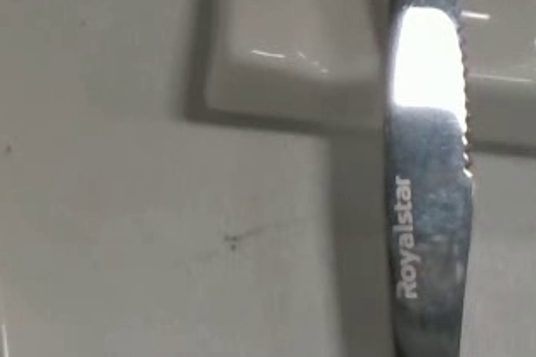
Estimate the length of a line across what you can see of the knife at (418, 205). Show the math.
Real size: about 1.6 cm
Edge pixels: (386, 205), (470, 205)
Size in pixels = 470 - 386 = 84 px
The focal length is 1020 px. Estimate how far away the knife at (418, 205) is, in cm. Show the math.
Depth = focal length * real size / size in pixels = 1020 * 1.6 / 84 = 19.4 cm
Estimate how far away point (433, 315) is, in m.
0.195
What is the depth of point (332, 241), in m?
0.213
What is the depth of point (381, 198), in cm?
21.7
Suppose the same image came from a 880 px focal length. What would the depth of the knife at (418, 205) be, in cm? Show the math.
Depth = focal length * real size / size in pixels = 880 * 1.6 / 84 = 16.8 cm
